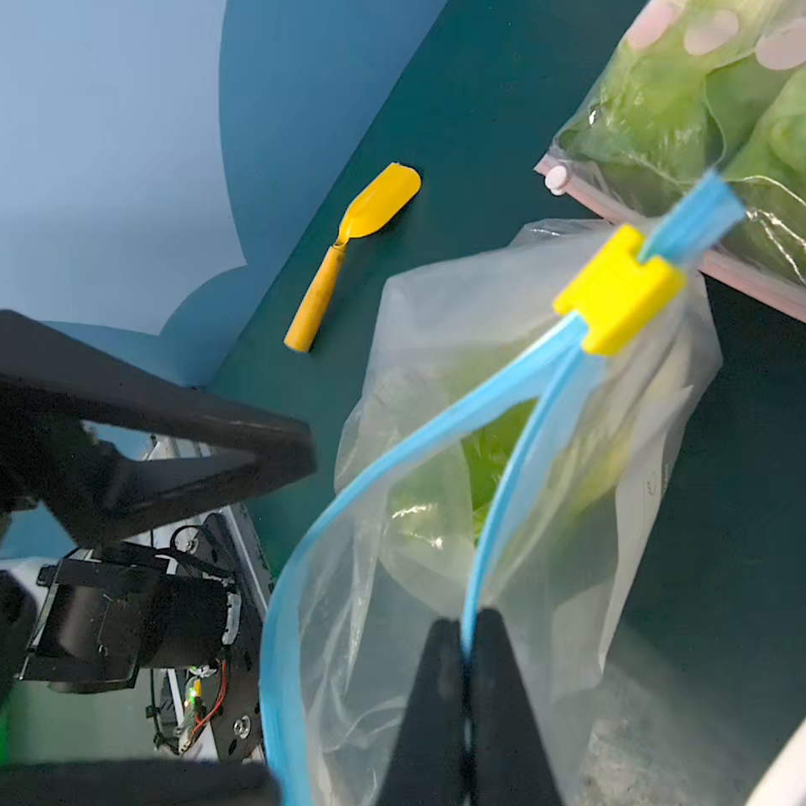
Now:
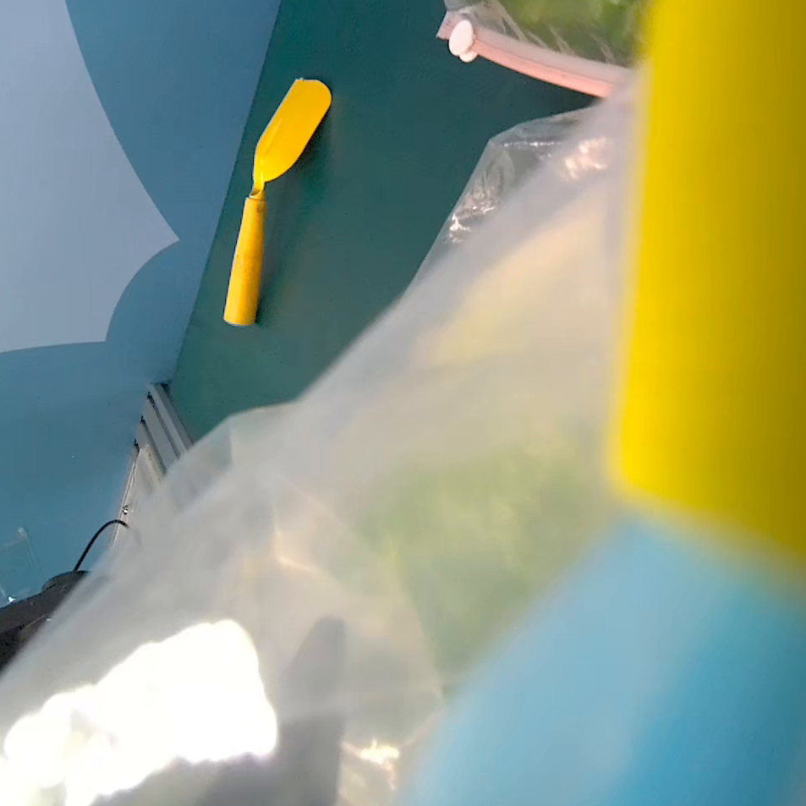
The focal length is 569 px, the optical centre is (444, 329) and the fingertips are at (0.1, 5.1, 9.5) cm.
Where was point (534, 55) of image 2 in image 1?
[609, 204]
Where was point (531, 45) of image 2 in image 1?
[610, 198]
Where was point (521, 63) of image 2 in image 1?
[595, 205]
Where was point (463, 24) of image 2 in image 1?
[559, 168]
